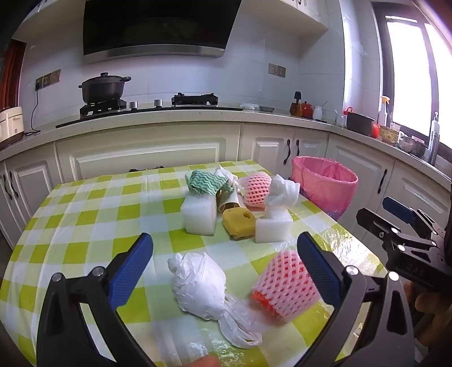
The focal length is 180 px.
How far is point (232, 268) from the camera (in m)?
0.249
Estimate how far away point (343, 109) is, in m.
0.924
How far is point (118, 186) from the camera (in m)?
0.449
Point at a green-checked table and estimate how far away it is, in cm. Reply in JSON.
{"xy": [85, 214], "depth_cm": 31.6}
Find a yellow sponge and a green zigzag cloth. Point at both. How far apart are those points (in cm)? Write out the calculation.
Yellow sponge: pixel (239, 223), depth ≈ 30.5 cm
Green zigzag cloth: pixel (206, 182), depth ≈ 30.5 cm
Difference in the image plane ≈ 9.3 cm
Depth difference = 30.5 - 30.5 = 0.0 cm
Total distance = √(difference in the image plane² + depth difference²) = √(9.3² + 0.0²) = 9.3 cm
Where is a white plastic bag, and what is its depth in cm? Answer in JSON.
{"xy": [199, 285], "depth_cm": 16.1}
